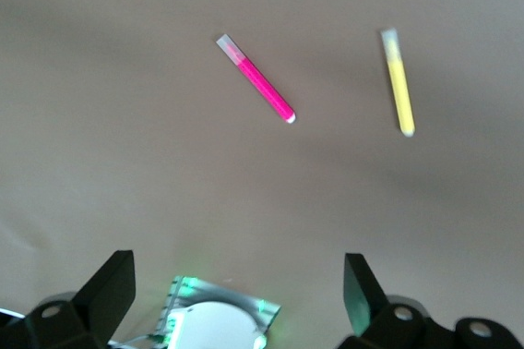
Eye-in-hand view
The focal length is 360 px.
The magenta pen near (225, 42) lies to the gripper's left.
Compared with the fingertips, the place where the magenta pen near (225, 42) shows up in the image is higher.
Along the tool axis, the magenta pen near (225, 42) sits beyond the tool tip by 267 mm.
